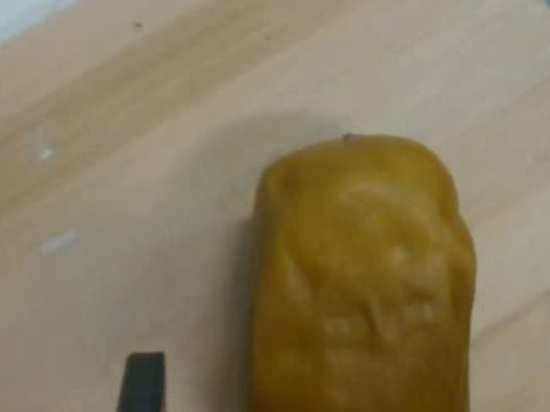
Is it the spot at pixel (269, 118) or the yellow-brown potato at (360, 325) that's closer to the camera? The yellow-brown potato at (360, 325)
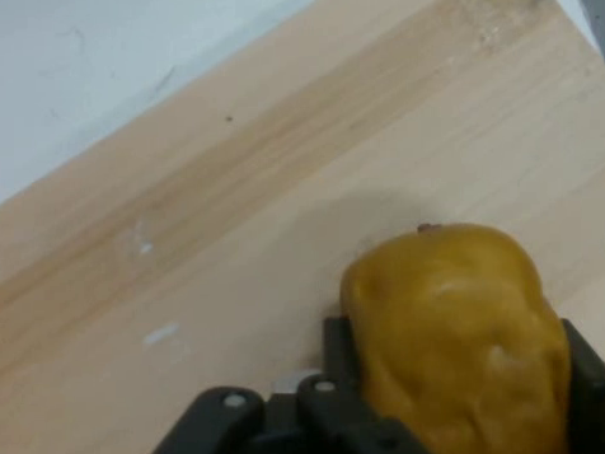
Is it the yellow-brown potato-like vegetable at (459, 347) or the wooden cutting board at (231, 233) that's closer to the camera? The yellow-brown potato-like vegetable
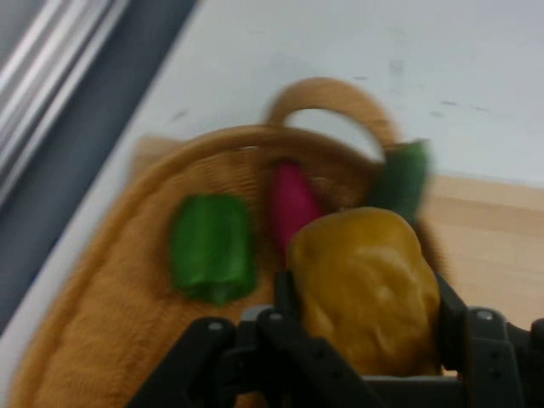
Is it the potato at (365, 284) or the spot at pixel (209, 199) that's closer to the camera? The potato at (365, 284)
